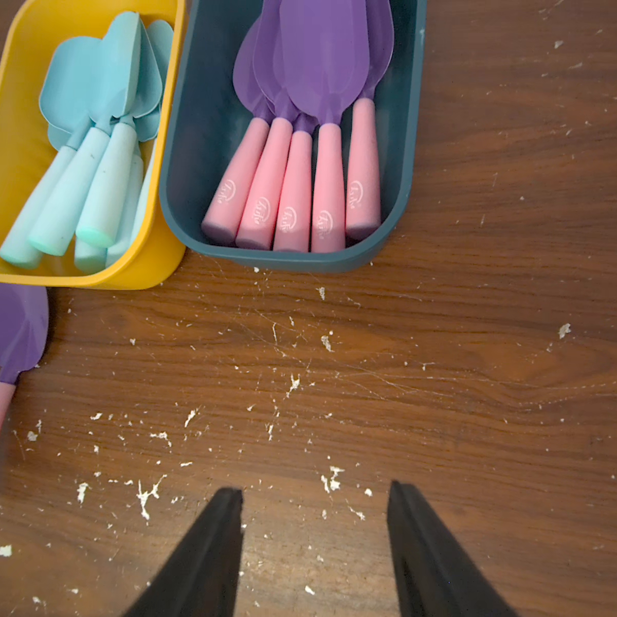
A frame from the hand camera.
1. side-to-side offset of the teal bin @ [200, 133] from fingertips
A: right by 8 cm
B: left by 8 cm
B
2. How far does the hand need to go straight ahead to be even with the purple shovels @ [316, 64]?
A: 40 cm
B: 26 cm
C: 62 cm
D: 16 cm
B
3. how far to the aqua shovels @ [109, 106] from gripper tips in each direction
A: left by 17 cm, up by 10 cm, forward by 27 cm
B: right by 17 cm, up by 10 cm, forward by 27 cm
C: left by 17 cm, down by 10 cm, forward by 27 cm
D: right by 17 cm, down by 10 cm, forward by 27 cm
A
4. Operator question: how far should I jog the arm left/right and up/down to center on the purple shovels @ [316, 64]?
A: right by 1 cm, down by 13 cm
B: right by 1 cm, up by 13 cm
B
5. Going 10 cm along the direction the fingers point: short of the teal bin @ [200, 133] still?
A: No
B: Yes
B
